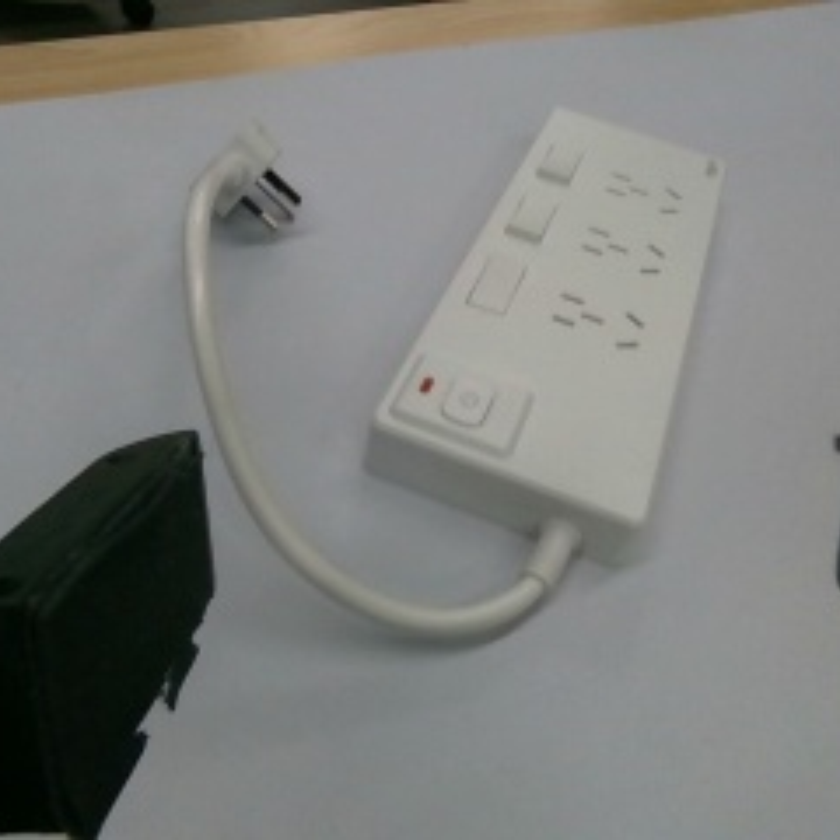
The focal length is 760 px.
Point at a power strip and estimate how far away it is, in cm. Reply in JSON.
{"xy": [523, 411], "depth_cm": 23.3}
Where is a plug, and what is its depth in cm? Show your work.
Location: (257, 190)
Edge pixels: (255, 215), (270, 139)
Apparent span = sqrt((270 - 255)^2 + (215 - 139)^2) = 77 px
Physical span: about 2.9 cm
Depth = focal length * physical span / apparent span = 760 * 2.9 / 77 = 28.6 cm
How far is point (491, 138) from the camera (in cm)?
37.9
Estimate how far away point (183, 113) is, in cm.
35.4
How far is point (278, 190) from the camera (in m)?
0.29
